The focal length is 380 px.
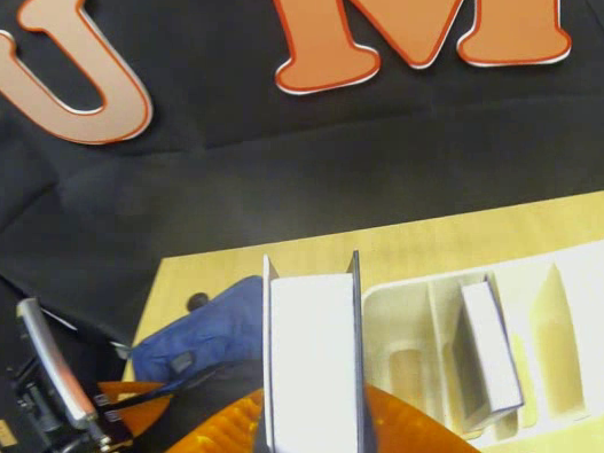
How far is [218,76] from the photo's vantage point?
0.384m

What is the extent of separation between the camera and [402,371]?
1.633ft

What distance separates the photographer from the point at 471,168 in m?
0.537

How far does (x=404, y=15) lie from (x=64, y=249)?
73.5cm

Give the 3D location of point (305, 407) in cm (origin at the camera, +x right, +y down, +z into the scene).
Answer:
(0.1, 7.4, 11.9)

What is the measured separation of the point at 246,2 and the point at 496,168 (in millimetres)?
460

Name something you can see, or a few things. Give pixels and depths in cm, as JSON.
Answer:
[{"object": "white bookshelf", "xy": [602, 314], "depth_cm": 32.0}]

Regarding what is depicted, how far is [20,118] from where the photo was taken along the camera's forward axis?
0.414 meters

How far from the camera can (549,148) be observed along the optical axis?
0.478 meters

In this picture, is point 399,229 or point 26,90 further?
point 399,229

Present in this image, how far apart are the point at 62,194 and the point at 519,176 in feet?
2.639

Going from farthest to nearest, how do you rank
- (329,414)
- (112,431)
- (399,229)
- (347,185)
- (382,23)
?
(399,229), (347,185), (382,23), (112,431), (329,414)

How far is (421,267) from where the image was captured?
2.085 feet

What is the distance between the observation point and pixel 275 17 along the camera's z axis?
0.313m

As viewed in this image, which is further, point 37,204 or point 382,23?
point 37,204

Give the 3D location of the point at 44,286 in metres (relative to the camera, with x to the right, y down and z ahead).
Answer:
(-0.585, 0.150, 0.681)

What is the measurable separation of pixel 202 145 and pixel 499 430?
2.068 feet

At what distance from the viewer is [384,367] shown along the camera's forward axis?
504mm
